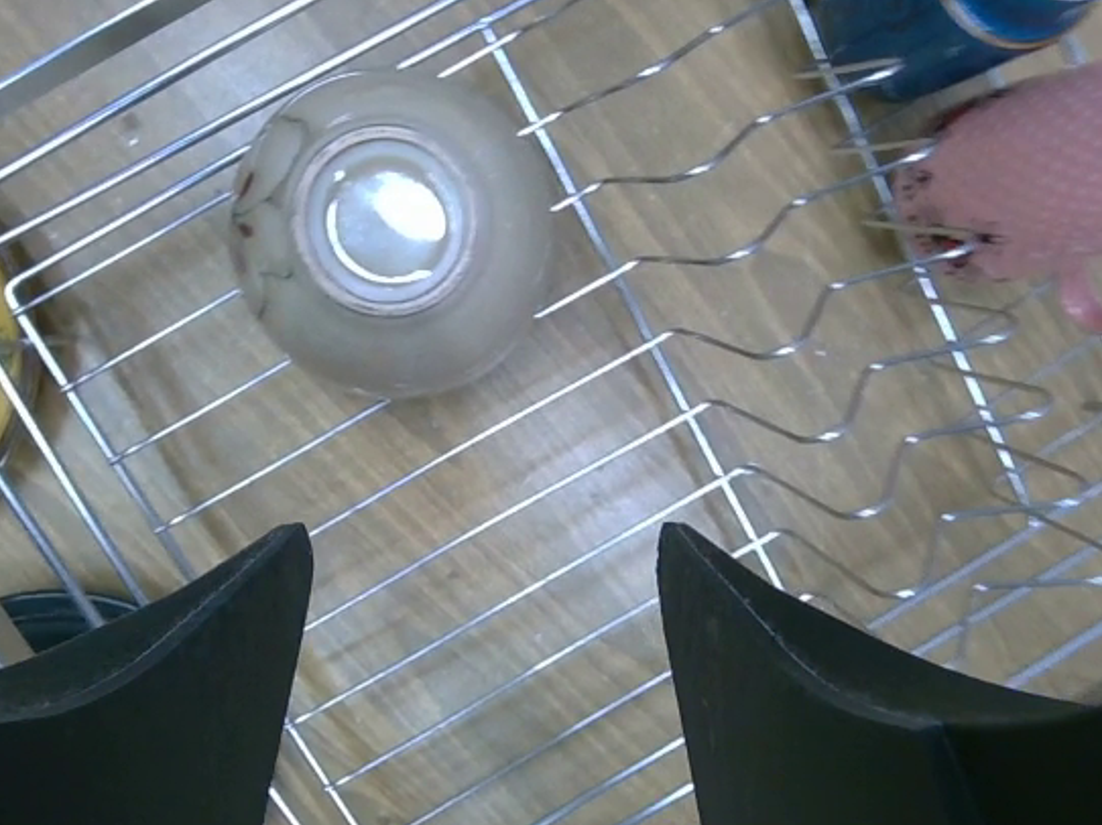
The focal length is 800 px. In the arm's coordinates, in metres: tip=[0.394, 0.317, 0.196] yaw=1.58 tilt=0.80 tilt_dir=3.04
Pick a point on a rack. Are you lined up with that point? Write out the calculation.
Rack: at (741, 360)
Spot straight below the gripper: (447, 453)
Gap right in the picture ≈ 0.123 m
Gap up in the picture ≈ 0.038 m
Picture right, in the arm's axes = (cos(yaw), sin(yaw)) = (cos(1.58), sin(1.58)) = (-0.009, 1.000)
Picture up, in the arm's axes = (-sin(yaw), cos(yaw)) = (-1.000, -0.009)
Move = gap right × picture right + gap up × picture up = 0.123 × (-0.009, 1.000) + 0.038 × (-1.000, -0.009) = (-0.039, 0.123) m
New position = tip + move = (0.394, 0.317) + (-0.039, 0.123) = (0.355, 0.440) m
Length of the move = √((-0.039)² + 0.123²) = 0.129 m
Lined up (within 0.02 m)? 0.129 ≥ 0.02, so no
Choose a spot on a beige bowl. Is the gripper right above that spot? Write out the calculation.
Beige bowl: at (393, 230)
Spot straight below the gripper: (447, 453)
Gap right in the picture ≈ -0.017 m
Gap up in the picture ≈ 0.073 m
Picture right, in the arm's axes = (cos(yaw), sin(yaw)) = (cos(1.58), sin(1.58)) = (-0.009, 1.000)
Picture up, in the arm's axes = (-sin(yaw), cos(yaw)) = (-1.000, -0.009)
Move = gap right × picture right + gap up × picture up = -0.017 × (-0.009, 1.000) + 0.073 × (-1.000, -0.009) = (-0.073, -0.018) m
New position = tip + move = (0.394, 0.317) + (-0.073, -0.018) = (0.321, 0.299) m
Length of the move = √((-0.073)² + (-0.018)²) = 0.075 m
Lined up (within 0.02 m)? 0.075 ≥ 0.02, so no
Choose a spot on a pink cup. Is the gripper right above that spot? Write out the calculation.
Pink cup: at (1044, 167)
Spot straight below the gripper: (447, 453)
Gap right in the picture ≈ 0.182 m
Gap up in the picture ≈ 0.095 m
Picture right, in the arm's axes = (cos(yaw), sin(yaw)) = (cos(1.58), sin(1.58)) = (-0.009, 1.000)
Picture up, in the arm's axes = (-sin(yaw), cos(yaw)) = (-1.000, -0.009)
Move = gap right × picture right + gap up × picture up = 0.182 × (-0.009, 1.000) + 0.095 × (-1.000, -0.009) = (-0.097, 0.181) m
New position = tip + move = (0.394, 0.317) + (-0.097, 0.181) = (0.297, 0.498) m
Length of the move = √((-0.097)² + 0.181²) = 0.205 m
Lined up (within 0.02 m)? 0.205 ≥ 0.02, so no
